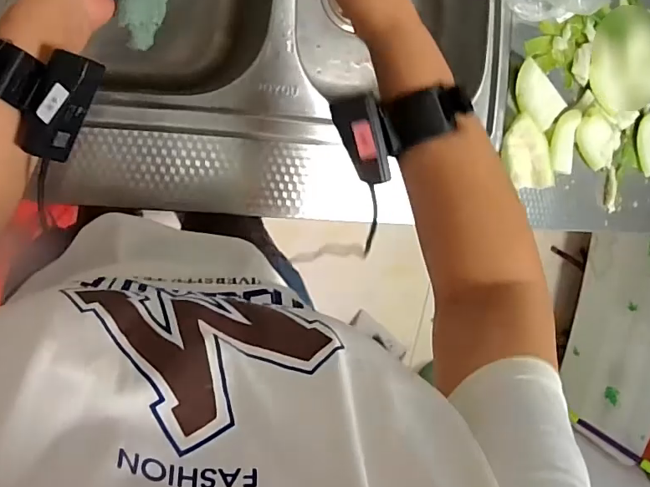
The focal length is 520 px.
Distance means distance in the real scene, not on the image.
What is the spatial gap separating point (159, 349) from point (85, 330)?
4.1 cm

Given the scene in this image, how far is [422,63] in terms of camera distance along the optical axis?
0.339 metres

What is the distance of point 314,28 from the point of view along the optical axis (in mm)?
668

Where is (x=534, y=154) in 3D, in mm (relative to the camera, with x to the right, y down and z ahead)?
(278, -107, 624)

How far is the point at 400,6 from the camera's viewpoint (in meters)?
0.330

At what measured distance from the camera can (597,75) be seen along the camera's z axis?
25.52 inches

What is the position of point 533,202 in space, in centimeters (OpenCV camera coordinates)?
(30.3, -5.2, 69.4)

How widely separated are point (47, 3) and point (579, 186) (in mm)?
715

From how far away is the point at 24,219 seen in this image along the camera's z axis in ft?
2.689

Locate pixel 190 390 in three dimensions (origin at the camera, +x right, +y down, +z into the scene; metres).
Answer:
(-0.065, 0.075, 0.245)

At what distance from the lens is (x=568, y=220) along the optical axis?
0.726 m

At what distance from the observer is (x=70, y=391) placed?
8.35 inches

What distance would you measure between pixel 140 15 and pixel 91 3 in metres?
0.040

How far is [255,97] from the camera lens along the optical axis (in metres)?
0.658

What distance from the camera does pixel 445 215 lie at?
355 mm
